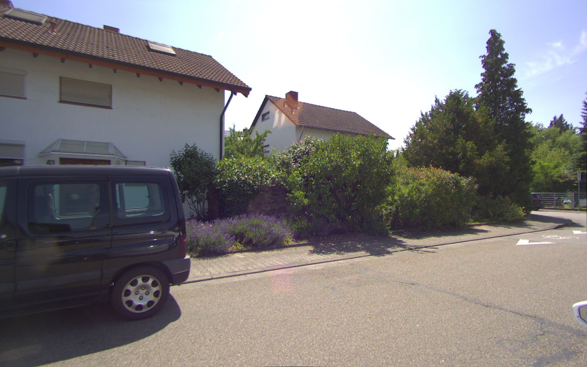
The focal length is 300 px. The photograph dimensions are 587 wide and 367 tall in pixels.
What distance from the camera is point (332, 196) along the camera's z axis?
1060cm

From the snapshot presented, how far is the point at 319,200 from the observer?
31.8ft

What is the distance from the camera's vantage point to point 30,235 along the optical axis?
3.00 metres

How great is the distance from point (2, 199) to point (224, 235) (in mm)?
4802

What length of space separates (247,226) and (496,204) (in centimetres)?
1328

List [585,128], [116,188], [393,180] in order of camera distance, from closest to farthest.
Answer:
[116,188], [393,180], [585,128]

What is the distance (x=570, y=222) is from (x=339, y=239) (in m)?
13.5

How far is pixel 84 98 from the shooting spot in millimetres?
10394

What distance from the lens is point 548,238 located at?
9.71m

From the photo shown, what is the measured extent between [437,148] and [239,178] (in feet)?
40.5

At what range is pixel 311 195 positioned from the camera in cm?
950

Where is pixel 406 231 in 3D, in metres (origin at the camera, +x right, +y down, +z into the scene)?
(3.95, 1.56, 10.77)

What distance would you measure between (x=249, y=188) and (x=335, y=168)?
2.80 m

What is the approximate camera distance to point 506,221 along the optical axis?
14.4 m

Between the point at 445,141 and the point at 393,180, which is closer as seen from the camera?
the point at 393,180

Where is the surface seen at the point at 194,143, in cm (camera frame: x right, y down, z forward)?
(-413, -166, 1227)

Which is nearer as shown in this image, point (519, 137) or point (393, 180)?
point (393, 180)

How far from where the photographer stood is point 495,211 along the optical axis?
48.9 feet

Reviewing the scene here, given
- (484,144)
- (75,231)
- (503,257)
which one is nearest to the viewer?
(75,231)

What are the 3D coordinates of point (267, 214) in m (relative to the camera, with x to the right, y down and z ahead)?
(-0.92, 0.88, 9.73)

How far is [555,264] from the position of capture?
245 inches

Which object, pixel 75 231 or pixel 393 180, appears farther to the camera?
pixel 393 180

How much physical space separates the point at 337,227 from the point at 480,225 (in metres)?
7.24
